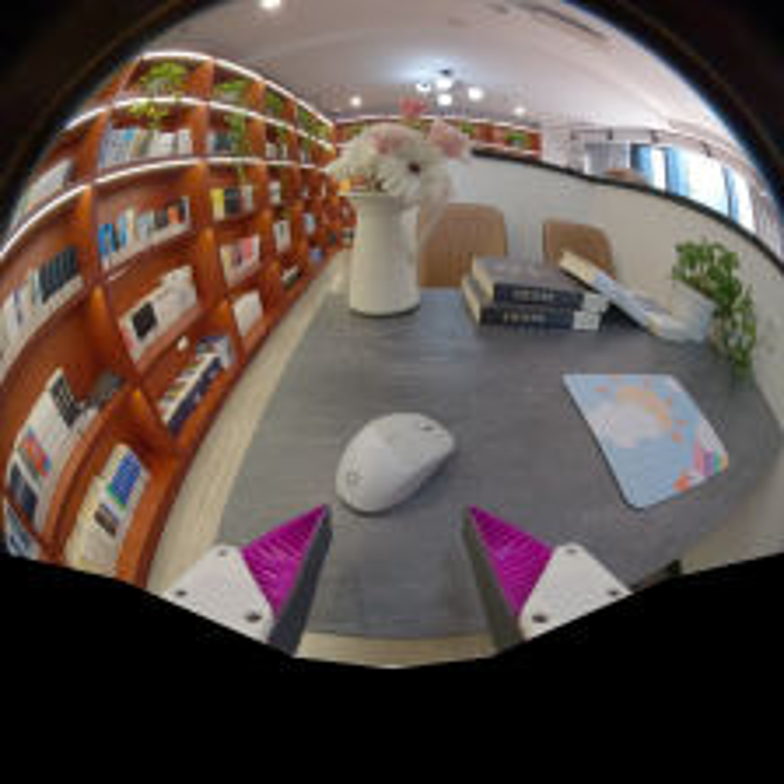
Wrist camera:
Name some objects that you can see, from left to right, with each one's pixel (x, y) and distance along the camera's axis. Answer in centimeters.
1. white pitcher vase: [383, 281]; 47.8 cm
2. white computer mouse: [393, 456]; 22.4 cm
3. brown chair: [467, 232]; 118.9 cm
4. book: [488, 313]; 45.8 cm
5. book: [502, 278]; 46.5 cm
6. brown chair: [589, 243]; 96.7 cm

